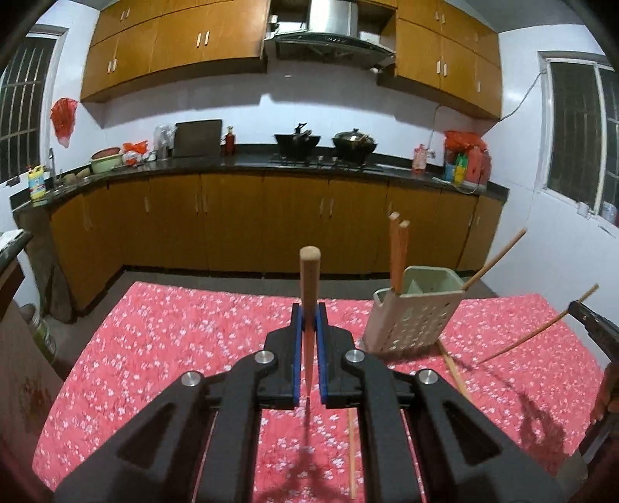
### What's the range from the camera to the spot at x=234, y=114? (Unit: m) Digits only.
1.55

### Which is closest to the camera between the spot at x=489, y=374 and the spot at x=318, y=132?
spot at x=489, y=374

### Compute the depth of the spot at x=155, y=217 in camera coordinates. (Unit: m) Digits only.
1.30

### Report the point-to-point distance between the spot at x=216, y=217 and the spot at x=234, y=114. (Unit: m) Digits only.
0.88

